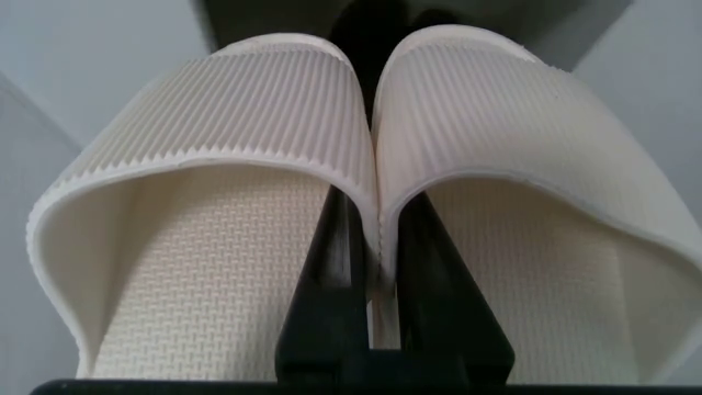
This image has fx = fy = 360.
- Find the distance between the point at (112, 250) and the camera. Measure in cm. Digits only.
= 18
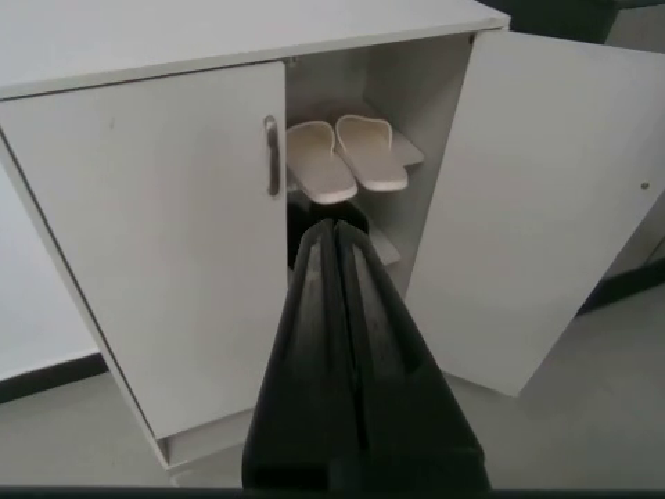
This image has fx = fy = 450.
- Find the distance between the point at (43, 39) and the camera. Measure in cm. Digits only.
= 38
